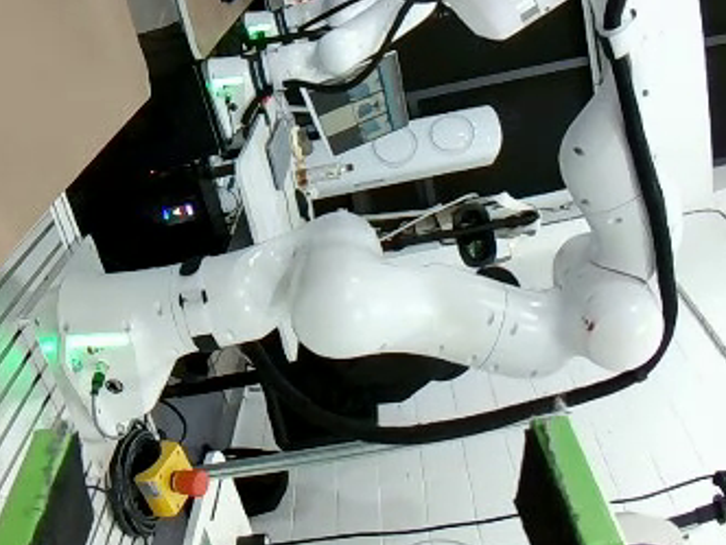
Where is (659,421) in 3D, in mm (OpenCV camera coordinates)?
(1324, 673, 3342)

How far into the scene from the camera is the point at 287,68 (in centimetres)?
193.3

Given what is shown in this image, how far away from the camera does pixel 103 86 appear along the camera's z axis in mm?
817

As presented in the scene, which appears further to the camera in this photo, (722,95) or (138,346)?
(722,95)

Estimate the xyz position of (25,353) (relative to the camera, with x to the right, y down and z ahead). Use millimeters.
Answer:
(-371, 94, 819)

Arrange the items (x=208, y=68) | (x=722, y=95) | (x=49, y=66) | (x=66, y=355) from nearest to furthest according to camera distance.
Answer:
(x=49, y=66) → (x=66, y=355) → (x=208, y=68) → (x=722, y=95)

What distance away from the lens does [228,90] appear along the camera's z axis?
1.955 m

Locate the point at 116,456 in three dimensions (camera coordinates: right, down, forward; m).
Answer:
(-0.315, 0.242, 0.976)

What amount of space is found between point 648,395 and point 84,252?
10.233 feet

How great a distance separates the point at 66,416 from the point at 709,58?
4.983 meters

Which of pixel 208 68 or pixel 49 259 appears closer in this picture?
pixel 49 259

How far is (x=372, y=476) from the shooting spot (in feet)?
11.581

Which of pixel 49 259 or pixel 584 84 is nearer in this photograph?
pixel 49 259

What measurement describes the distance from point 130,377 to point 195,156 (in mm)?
1144

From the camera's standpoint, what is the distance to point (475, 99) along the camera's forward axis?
16.190 feet

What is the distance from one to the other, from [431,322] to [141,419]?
0.424m

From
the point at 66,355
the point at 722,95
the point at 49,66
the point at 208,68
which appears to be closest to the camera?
the point at 49,66

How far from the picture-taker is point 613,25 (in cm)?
75.8

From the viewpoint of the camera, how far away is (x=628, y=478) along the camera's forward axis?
10.206ft

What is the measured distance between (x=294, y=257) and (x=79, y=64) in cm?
32.2

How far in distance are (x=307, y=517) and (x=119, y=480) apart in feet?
8.315

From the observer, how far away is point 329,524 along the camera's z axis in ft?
10.851

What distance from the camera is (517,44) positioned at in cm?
477.5
